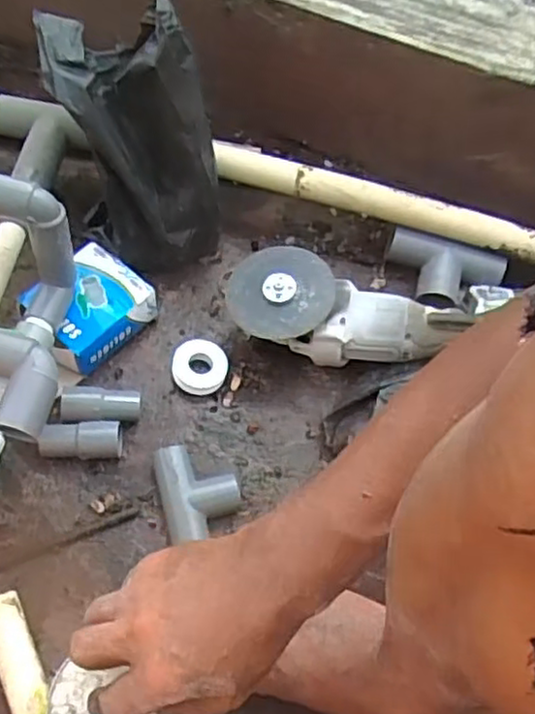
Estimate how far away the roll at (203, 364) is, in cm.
68.4
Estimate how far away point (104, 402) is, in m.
0.648
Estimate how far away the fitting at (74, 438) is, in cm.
64.7
